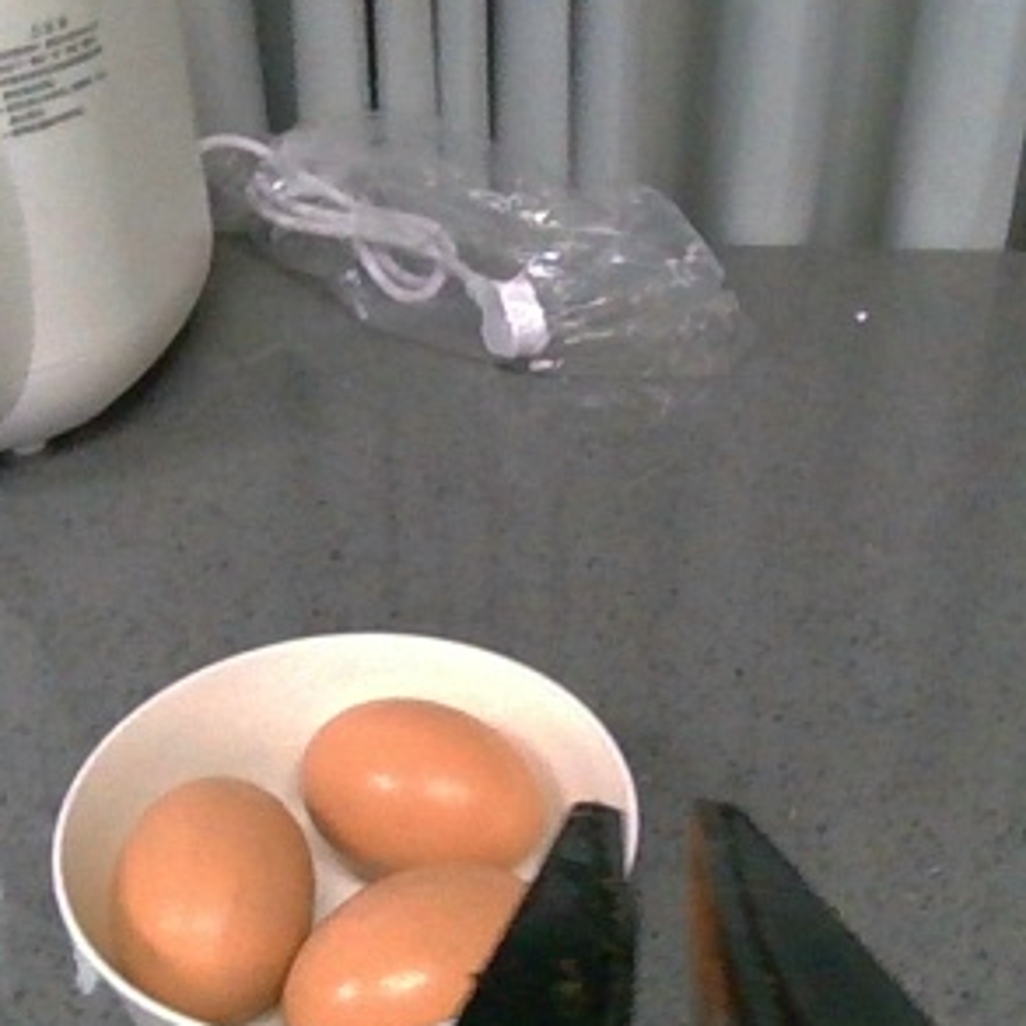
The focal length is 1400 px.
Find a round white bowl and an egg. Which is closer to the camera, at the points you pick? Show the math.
Round white bowl: pixel (246, 712), depth ≈ 32.6 cm
Egg: pixel (215, 863), depth ≈ 27.9 cm
Compare the depths: 27.9 < 32.6
Closer: egg
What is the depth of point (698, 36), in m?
0.671
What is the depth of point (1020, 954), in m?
0.317
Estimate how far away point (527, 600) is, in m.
0.435
